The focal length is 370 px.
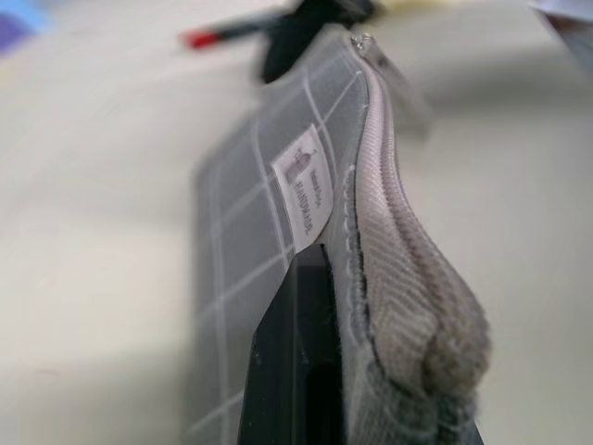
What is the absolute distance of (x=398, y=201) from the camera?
7.1cm

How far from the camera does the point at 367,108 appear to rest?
0.357 feet

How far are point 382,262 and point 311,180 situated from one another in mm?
72

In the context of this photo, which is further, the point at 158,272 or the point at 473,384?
the point at 158,272

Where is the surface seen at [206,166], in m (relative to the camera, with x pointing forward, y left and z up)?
(0.238, 0.058, 0.037)

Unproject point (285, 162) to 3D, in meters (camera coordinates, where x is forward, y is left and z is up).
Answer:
(0.151, 0.004, 0.025)

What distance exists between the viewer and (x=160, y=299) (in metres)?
0.177

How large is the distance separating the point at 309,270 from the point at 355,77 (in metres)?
0.086

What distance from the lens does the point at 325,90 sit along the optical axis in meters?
0.145

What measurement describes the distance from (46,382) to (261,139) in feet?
0.482

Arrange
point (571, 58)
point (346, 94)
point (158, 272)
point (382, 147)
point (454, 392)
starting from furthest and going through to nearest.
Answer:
point (571, 58), point (158, 272), point (346, 94), point (382, 147), point (454, 392)

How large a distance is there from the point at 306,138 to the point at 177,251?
0.322 feet

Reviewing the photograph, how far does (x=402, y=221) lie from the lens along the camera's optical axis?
66mm

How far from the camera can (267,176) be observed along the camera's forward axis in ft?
0.528

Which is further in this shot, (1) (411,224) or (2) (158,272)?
(2) (158,272)

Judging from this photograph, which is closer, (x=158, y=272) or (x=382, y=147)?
(x=382, y=147)

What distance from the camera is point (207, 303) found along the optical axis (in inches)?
6.45

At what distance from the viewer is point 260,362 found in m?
0.067

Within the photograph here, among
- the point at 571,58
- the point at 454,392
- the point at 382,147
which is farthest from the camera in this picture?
the point at 571,58

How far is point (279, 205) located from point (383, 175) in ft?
0.233

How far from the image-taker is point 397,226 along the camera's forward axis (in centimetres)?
6.5

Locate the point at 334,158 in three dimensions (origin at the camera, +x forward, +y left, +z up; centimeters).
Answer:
(12.2, -1.2, 2.1)

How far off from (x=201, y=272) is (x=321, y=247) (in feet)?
0.355
